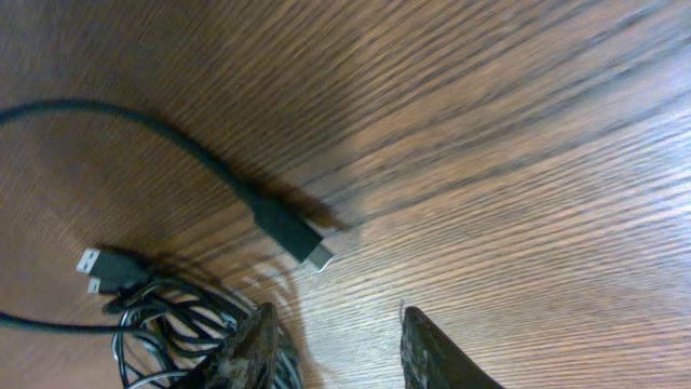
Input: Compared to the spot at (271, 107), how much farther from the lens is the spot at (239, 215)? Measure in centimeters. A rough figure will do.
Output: approximately 3cm
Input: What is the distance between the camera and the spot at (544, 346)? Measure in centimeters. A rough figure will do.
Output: approximately 12cm
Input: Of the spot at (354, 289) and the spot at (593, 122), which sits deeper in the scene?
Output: the spot at (354, 289)
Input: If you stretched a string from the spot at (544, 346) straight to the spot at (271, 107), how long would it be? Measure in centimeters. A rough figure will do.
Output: approximately 12cm
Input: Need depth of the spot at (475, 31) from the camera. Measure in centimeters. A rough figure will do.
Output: approximately 8cm
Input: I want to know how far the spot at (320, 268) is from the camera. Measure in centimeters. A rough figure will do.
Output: approximately 12cm
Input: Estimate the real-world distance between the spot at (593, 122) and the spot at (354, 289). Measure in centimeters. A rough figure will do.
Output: approximately 9cm
